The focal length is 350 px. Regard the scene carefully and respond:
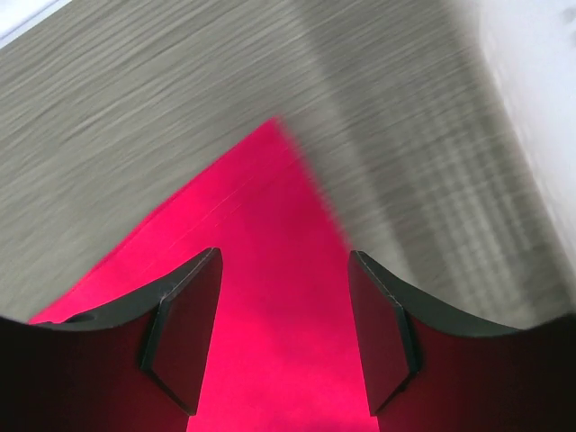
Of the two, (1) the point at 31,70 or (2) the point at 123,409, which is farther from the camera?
(1) the point at 31,70

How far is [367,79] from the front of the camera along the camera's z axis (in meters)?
0.155

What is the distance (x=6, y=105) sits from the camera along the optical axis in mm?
190

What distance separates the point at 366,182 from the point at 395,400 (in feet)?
0.317

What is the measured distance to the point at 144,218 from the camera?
18.2 cm

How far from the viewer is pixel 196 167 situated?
0.571ft

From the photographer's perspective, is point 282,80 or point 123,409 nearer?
point 123,409

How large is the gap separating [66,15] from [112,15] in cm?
2.6

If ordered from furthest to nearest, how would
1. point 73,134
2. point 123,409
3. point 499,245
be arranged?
point 73,134 → point 499,245 → point 123,409

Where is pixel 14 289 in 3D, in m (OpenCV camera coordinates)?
(-0.160, 0.043, 0.203)

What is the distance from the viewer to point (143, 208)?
0.182 metres

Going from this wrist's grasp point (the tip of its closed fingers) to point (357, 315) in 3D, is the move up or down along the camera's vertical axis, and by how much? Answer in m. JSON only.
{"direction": "down", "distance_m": 0.019}

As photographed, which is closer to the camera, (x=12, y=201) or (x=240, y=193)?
(x=240, y=193)

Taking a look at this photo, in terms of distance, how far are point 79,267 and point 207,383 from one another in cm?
9.5

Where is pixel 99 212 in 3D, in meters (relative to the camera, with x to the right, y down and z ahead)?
(-0.101, -0.001, 0.187)

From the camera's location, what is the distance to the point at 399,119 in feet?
0.506

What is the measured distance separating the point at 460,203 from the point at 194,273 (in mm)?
115

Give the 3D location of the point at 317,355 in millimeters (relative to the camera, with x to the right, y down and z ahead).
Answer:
(14, 69, 172)

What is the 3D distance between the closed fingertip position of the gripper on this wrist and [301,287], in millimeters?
28

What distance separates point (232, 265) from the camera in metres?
0.176

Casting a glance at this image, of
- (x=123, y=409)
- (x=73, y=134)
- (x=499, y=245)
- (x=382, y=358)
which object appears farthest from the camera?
(x=73, y=134)

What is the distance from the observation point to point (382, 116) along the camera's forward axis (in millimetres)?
155

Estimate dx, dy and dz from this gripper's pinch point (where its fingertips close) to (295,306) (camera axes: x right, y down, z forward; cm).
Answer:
(0.6, 2.6, 2.3)

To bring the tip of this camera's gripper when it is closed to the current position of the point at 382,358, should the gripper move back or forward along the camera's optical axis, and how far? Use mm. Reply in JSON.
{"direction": "back", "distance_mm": 53}

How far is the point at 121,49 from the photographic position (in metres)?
0.175

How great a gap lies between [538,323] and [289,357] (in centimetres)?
11.4

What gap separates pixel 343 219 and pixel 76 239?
0.145 m
